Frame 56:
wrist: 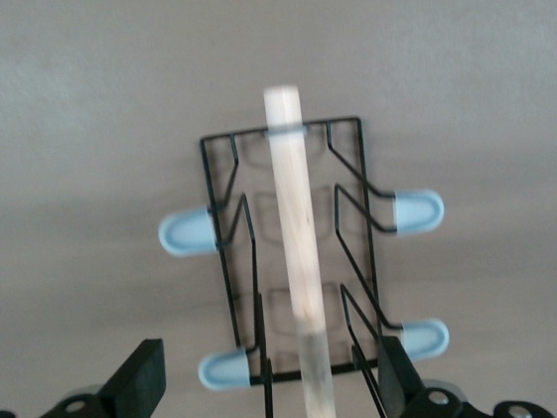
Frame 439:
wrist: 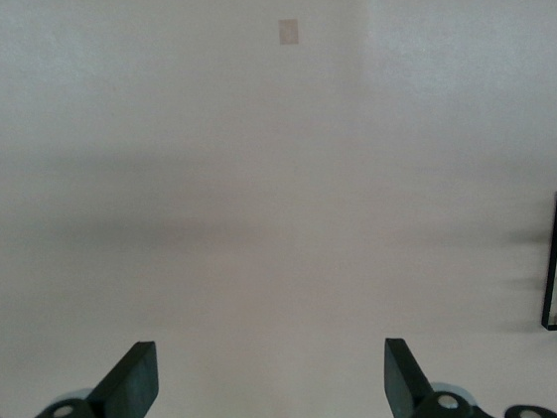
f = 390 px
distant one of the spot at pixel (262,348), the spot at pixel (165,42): The spot at pixel (262,348)
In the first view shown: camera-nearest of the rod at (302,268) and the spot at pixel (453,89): The rod at (302,268)
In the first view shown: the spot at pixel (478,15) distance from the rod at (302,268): 11 inches
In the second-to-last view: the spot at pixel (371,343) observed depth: 14 inches
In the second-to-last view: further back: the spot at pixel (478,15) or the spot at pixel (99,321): The spot at pixel (99,321)
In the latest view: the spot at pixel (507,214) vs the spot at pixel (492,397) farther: The spot at pixel (492,397)
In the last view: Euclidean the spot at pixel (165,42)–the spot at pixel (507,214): 21 inches
